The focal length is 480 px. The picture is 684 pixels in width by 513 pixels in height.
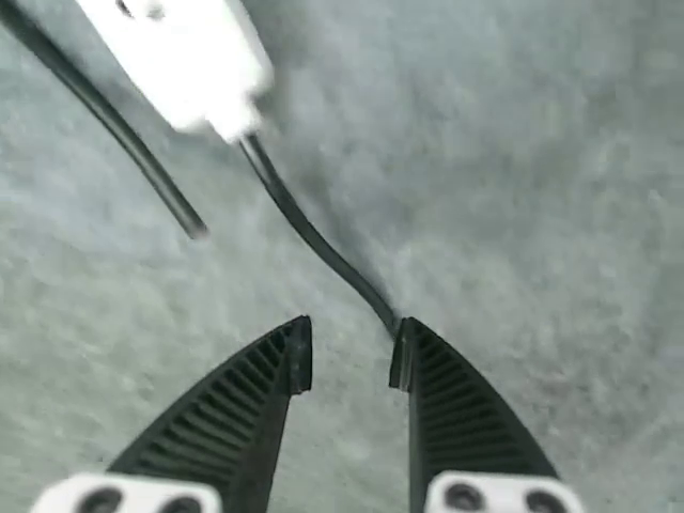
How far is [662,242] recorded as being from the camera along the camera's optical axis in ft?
0.503

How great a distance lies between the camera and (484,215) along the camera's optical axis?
5.92 inches

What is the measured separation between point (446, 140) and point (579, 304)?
7.4 centimetres

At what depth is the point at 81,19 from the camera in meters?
0.129

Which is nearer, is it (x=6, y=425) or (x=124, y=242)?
(x=124, y=242)

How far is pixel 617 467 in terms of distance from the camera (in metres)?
0.194

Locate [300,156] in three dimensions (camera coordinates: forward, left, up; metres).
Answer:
(0.144, 0.016, 0.030)

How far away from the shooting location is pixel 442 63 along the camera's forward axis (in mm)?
133

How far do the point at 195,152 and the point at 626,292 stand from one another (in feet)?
0.477

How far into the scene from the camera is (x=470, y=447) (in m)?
0.087

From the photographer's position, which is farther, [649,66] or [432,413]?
[649,66]

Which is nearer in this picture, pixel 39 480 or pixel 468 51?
pixel 468 51

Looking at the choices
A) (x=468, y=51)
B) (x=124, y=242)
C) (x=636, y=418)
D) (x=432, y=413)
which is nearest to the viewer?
(x=432, y=413)

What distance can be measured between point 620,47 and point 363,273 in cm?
9.7

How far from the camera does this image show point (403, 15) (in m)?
0.128

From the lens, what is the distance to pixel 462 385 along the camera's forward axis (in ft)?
0.340

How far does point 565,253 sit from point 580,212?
0.014m

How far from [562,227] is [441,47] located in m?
0.066

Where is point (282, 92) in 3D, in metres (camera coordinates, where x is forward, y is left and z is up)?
(0.136, 0.020, 0.046)

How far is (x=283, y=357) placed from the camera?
4.38 inches

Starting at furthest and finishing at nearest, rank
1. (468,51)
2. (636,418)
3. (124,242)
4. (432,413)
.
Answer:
(636,418) > (124,242) > (468,51) > (432,413)

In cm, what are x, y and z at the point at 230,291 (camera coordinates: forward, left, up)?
(16.3, 4.1, -1.2)

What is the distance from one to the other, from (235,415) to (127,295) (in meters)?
0.091
